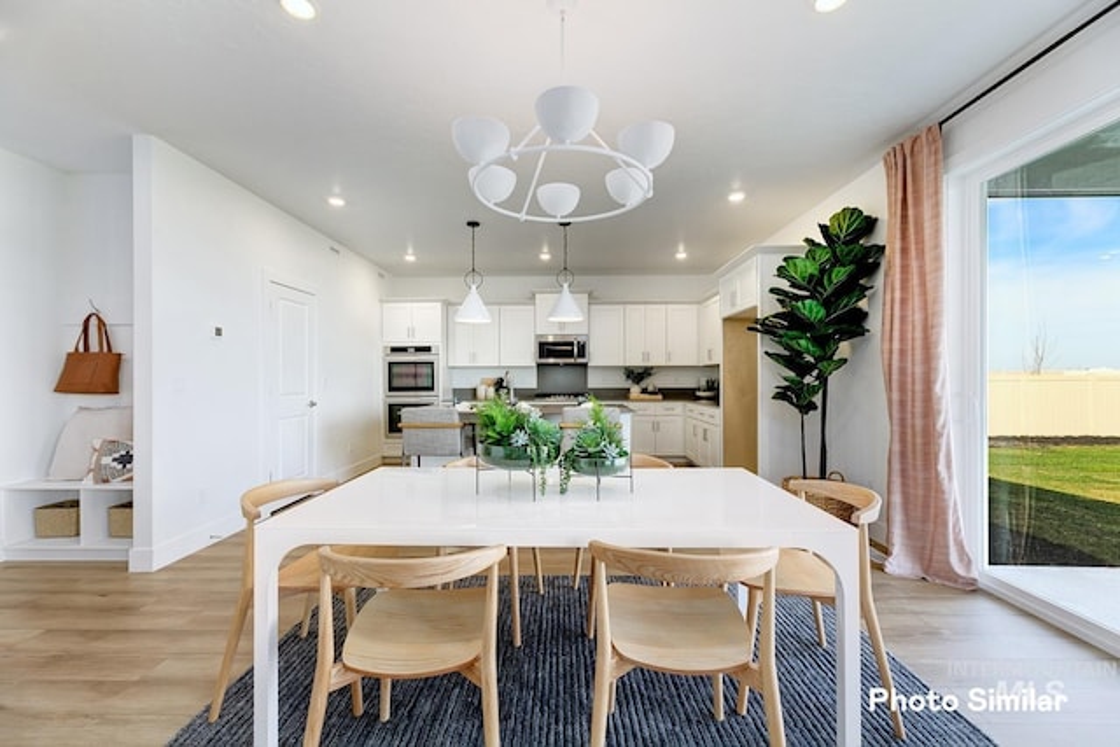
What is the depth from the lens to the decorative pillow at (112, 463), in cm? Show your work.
Edge pixels: (111, 439), (111, 482)
Physical span parallel to the image plane ≈ 29.3 cm
Span in the image = 482 - 439 = 43 px
Focal length ≈ 490 px
Distance from the camera = focal length * physical span / span in the image = 490 * 29.3 / 43 = 333.9 cm
